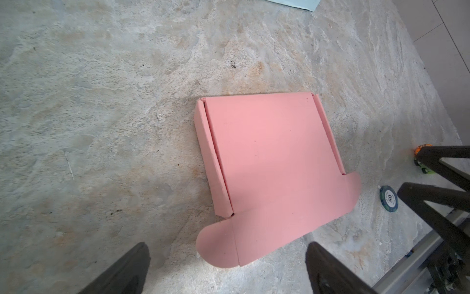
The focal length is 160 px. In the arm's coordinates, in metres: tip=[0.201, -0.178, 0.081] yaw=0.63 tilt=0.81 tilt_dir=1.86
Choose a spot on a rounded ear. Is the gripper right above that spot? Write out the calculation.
Rounded ear: at (216, 246)
Spot straight below the gripper: (209, 240)
Offset right in the picture ≈ 0.005 m
Offset up in the picture ≈ -0.004 m
Picture right, in the arm's axes = (cos(yaw), sin(yaw)) = (cos(0.63), sin(0.63)) = (0.808, 0.589)
Picture up, in the arm's axes = (-sin(yaw), cos(yaw)) = (-0.589, 0.808)
Move = offset right × picture right + offset up × picture up = 0.005 × (0.808, 0.589) + (-0.004) × (-0.589, 0.808) = (0.006, 0.000) m
Goal = tip + move = (0.201, -0.178) + (0.006, 0.000) = (0.207, -0.178) m
Length of the move = √(0.006² + 0.000²) = 0.006 m
Lined up (within 0.02 m)? 0.006 < 0.02, so yes
